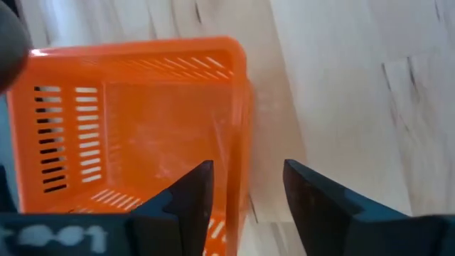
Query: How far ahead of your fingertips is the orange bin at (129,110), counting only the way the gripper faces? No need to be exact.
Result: Something like 0.06 m.
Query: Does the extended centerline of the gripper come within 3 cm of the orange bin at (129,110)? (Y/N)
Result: N
